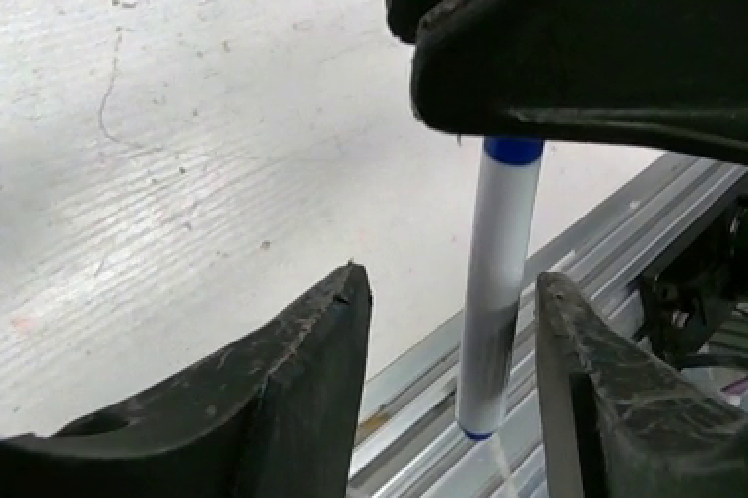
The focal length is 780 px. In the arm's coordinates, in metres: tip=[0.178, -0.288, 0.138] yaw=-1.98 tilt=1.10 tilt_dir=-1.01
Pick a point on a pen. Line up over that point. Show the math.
Pen: at (497, 292)
Spot straight below the gripper: (157, 238)
Offset right in the picture ≈ -0.012 m (measured parallel to the ground, though from here the point appears right of the landing spot)
Offset up in the picture ≈ 0.003 m
Picture right, in the arm's axes = (cos(yaw), sin(yaw)) = (cos(-1.98), sin(-1.98)) = (-0.398, -0.917)
Picture up, in the arm's axes = (-sin(yaw), cos(yaw)) = (0.917, -0.398)
Move = offset right * picture right + offset up * picture up = -0.012 * (-0.398, -0.917) + 0.003 * (0.917, -0.398) = (0.008, 0.010) m
Target = tip + move = (0.178, -0.288) + (0.008, 0.010) = (0.186, -0.278) m
Distance to move = sqrt(0.008^2 + 0.010^2) = 0.013 m
Lined up before the move (within 0.02 m)? 0.013 < 0.02, so yes
